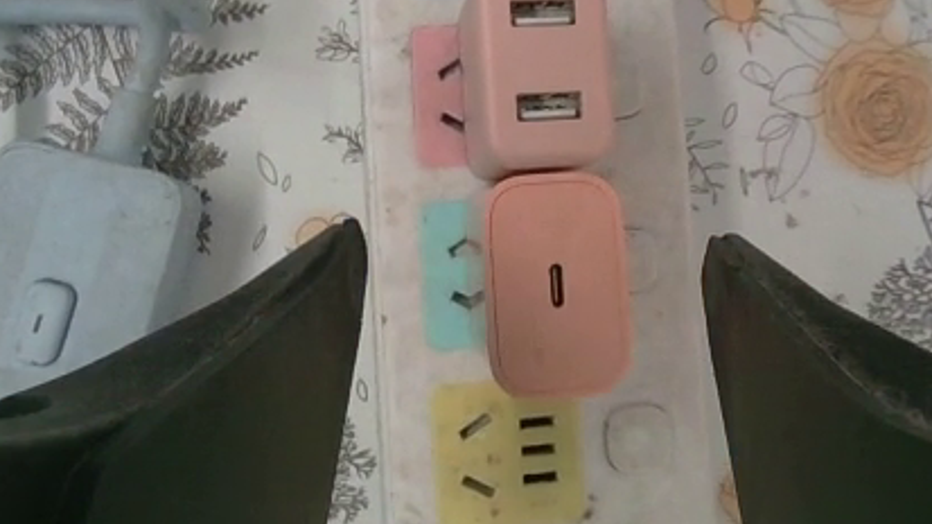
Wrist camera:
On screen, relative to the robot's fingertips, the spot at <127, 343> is lower.
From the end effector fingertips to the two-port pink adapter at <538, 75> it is 3.6 cm.
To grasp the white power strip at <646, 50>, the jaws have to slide right.
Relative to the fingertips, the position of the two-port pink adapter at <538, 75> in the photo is higher.
